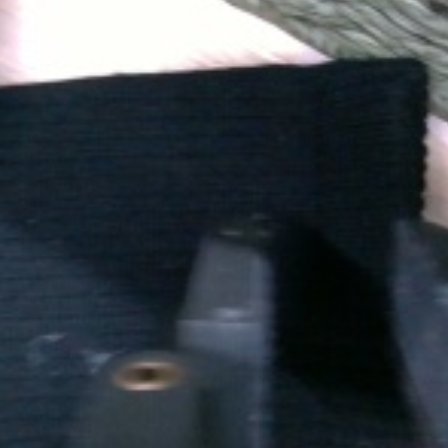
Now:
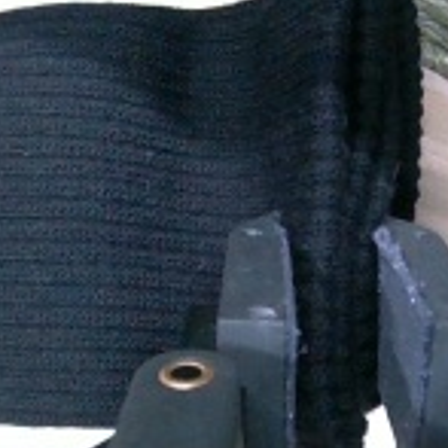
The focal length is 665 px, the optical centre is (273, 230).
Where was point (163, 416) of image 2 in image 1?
on the gripper
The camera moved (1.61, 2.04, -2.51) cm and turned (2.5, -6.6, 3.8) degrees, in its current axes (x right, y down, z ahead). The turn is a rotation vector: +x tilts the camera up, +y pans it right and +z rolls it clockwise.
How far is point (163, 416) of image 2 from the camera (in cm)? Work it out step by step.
Same point in image 1: it moves with the camera, so can't triangulate
Depth by eye: about 6.4 cm
